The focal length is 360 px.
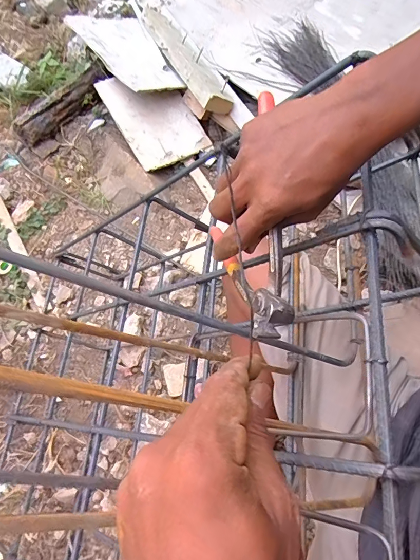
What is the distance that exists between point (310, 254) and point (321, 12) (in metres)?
0.801

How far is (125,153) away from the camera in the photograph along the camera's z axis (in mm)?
1090

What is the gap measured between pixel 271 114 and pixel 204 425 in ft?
0.759

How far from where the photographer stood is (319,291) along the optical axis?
0.547m

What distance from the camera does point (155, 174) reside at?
3.594 feet

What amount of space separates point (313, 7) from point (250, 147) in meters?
1.212

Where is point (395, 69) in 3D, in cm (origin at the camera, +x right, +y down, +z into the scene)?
(12.7, -14.4, 24.9)

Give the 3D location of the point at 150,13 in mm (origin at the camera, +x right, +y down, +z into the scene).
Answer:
(-204, -908, 1243)

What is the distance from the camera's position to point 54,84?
4.399ft

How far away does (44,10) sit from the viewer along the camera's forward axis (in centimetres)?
151.9

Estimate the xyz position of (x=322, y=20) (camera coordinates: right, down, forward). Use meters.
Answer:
(0.349, -0.806, 1.134)

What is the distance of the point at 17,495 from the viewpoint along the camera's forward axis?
818mm

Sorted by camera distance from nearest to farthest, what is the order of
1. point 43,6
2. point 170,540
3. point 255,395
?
1. point 170,540
2. point 255,395
3. point 43,6

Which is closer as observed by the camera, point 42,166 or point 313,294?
point 313,294

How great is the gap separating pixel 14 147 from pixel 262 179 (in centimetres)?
122.8

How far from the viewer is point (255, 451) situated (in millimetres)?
176

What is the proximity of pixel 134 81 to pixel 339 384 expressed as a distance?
1.015m

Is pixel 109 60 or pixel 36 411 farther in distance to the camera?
pixel 109 60

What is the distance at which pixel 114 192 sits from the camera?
1.117m

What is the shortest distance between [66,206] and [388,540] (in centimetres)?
113.2

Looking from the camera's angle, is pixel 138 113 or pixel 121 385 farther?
pixel 138 113

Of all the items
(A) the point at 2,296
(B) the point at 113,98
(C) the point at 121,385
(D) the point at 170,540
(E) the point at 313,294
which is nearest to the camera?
(D) the point at 170,540

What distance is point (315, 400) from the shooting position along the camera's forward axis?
511 mm
